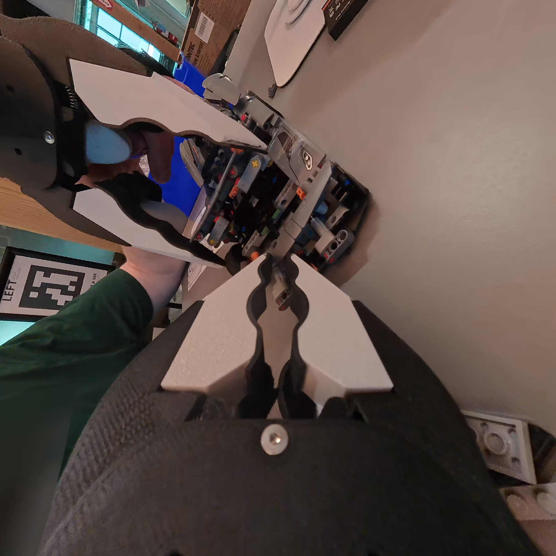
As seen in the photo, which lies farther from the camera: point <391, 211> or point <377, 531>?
point <391, 211>
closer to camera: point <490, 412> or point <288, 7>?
point <490, 412>
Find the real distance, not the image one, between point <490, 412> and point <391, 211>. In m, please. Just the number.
0.104
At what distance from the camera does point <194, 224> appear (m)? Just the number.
0.500
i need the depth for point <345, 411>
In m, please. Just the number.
0.058
